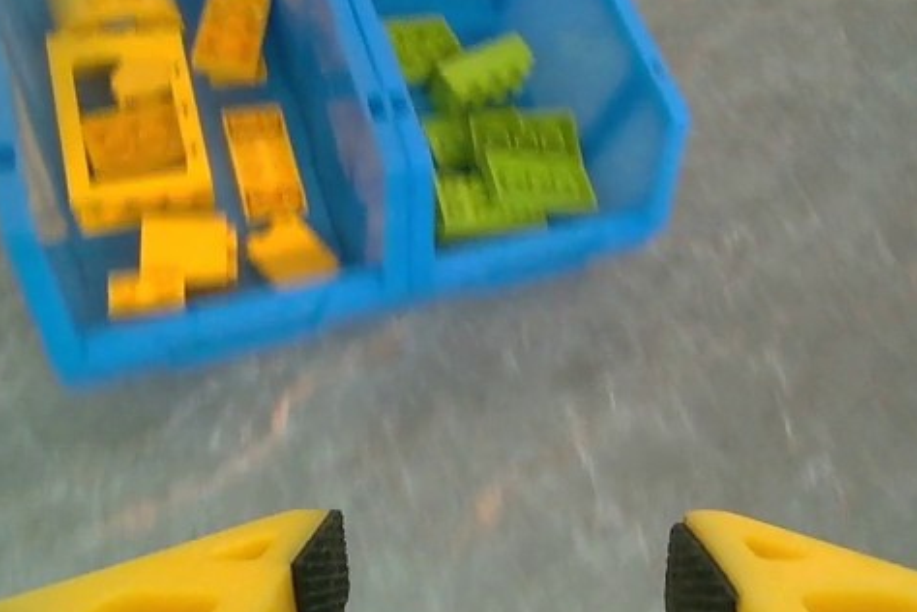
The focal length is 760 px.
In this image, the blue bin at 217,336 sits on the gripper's left.
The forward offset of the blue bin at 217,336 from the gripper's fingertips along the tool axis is 209mm.
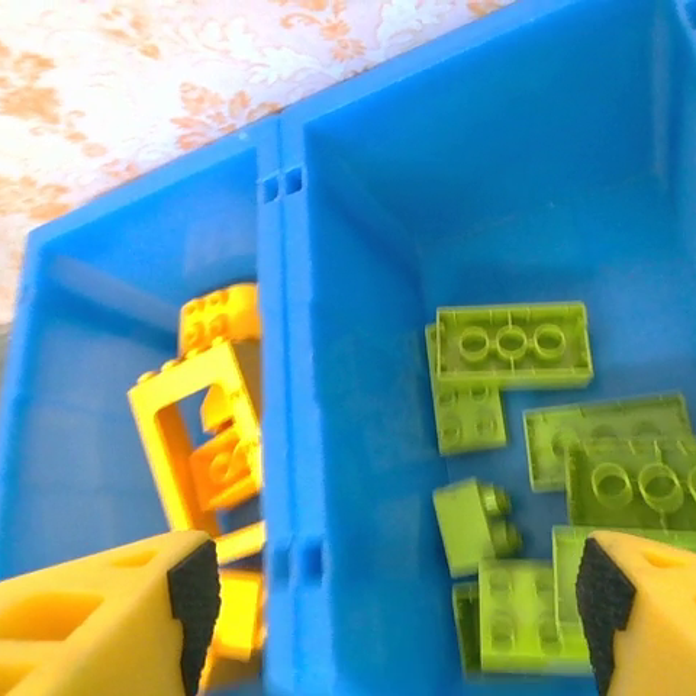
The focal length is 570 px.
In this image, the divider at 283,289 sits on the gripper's left.
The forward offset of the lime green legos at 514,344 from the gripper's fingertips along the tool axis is 153mm.
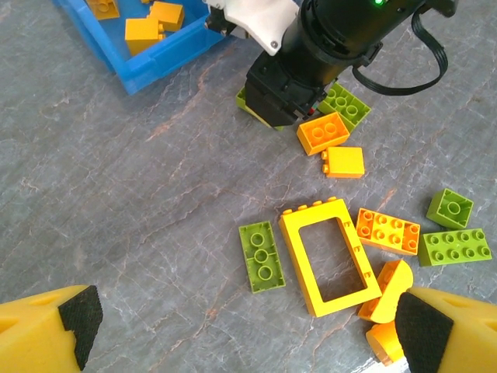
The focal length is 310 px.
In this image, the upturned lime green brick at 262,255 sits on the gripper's right.
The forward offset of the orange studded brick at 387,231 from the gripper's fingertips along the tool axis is 191mm.
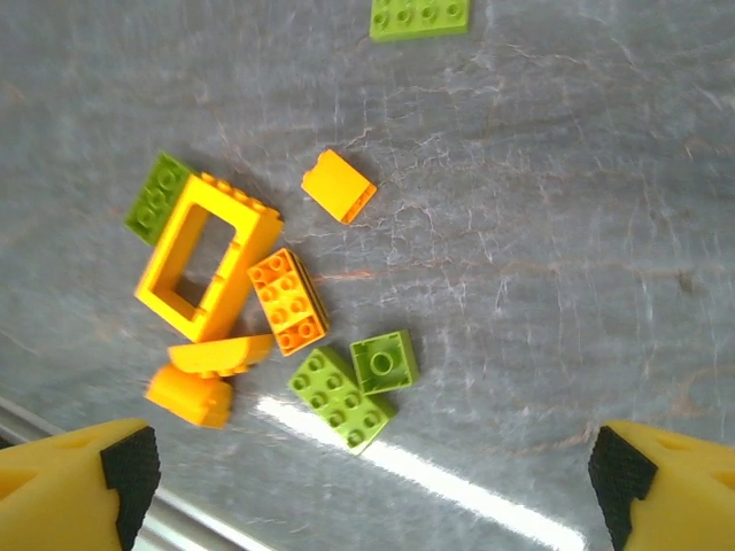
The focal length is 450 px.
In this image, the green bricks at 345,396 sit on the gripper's left.
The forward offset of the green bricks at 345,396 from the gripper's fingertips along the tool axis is 141mm.
